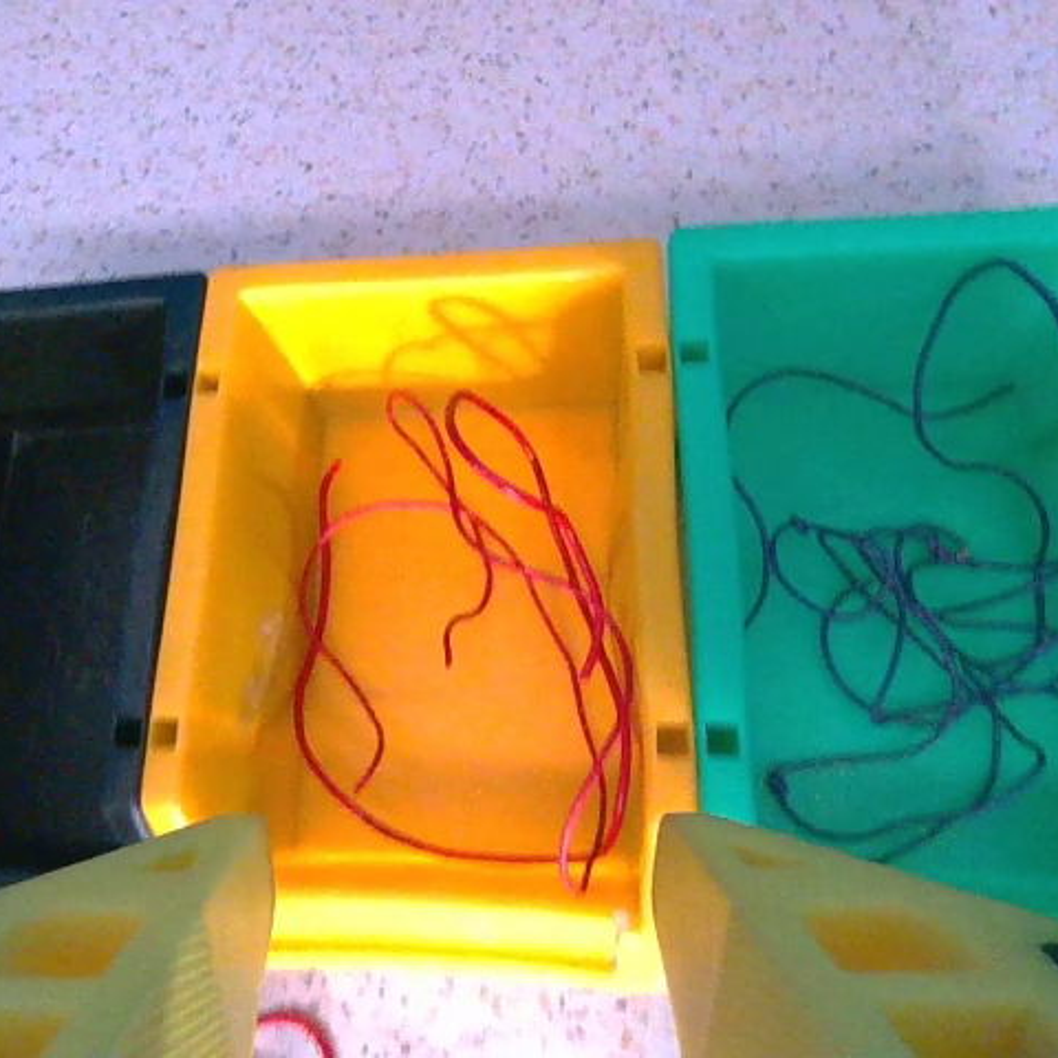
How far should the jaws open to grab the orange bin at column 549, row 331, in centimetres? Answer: approximately 11.8 cm
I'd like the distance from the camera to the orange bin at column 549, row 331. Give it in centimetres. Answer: approximately 23.9 cm
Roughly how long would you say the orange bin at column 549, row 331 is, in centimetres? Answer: approximately 17.7 cm
